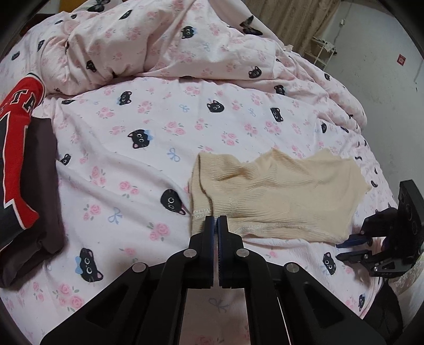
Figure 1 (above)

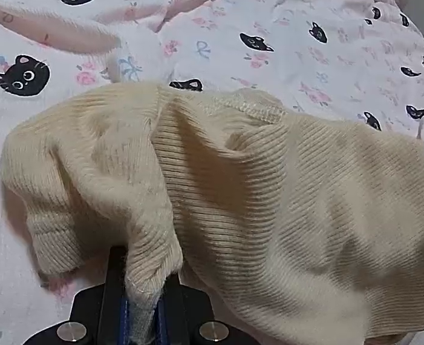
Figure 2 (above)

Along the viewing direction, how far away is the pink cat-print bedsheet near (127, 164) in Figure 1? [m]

0.155 m

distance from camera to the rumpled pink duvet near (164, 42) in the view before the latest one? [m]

0.219 m

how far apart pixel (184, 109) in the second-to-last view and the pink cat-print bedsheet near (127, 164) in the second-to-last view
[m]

0.141 m

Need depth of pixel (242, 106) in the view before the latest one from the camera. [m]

0.270 m

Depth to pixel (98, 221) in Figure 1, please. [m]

0.122 m

